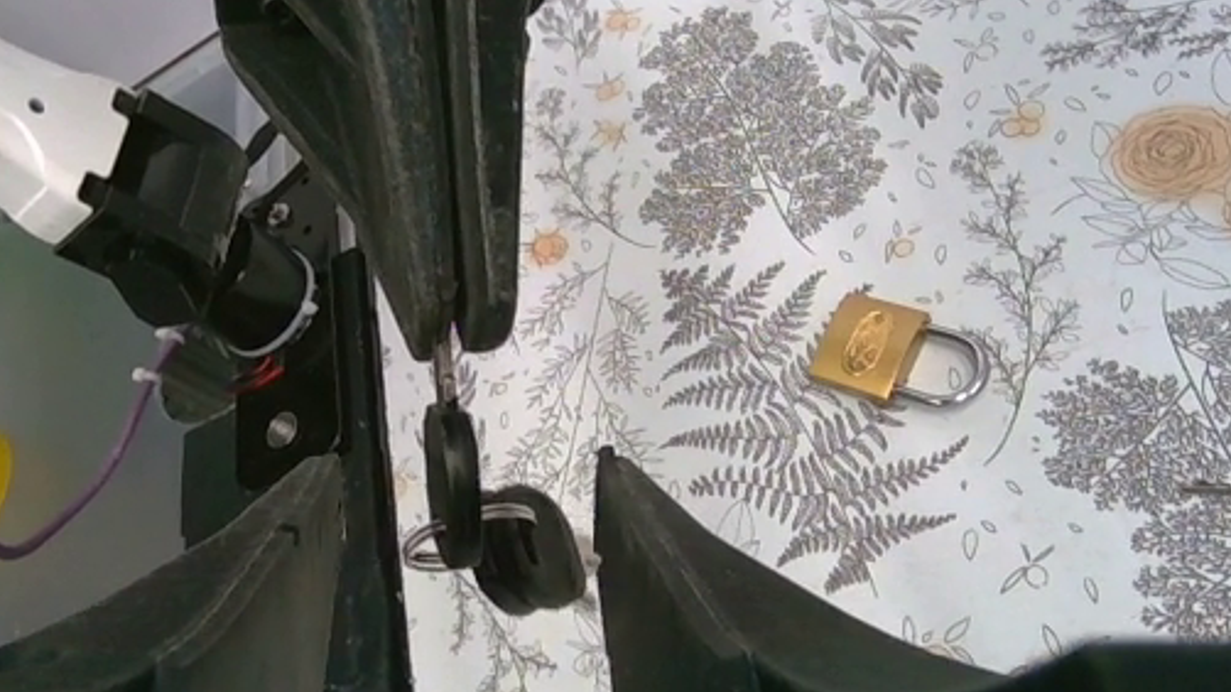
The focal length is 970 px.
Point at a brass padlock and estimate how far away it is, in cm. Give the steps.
Location: (871, 342)
Opposite edges: (828, 331), (983, 387)
Size in pixels = sqrt((983 - 828)**2 + (387 - 331)**2) = 165 px
Physical size ~ 5.5 cm
Distance from the camera = focal length * physical size / size in pixels = 970 * 5.5 / 165 = 32.3 cm
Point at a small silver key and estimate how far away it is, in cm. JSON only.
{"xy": [1207, 489], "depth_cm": 28.6}
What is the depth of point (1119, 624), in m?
0.283
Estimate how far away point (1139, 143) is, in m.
0.341
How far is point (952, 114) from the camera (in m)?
0.385
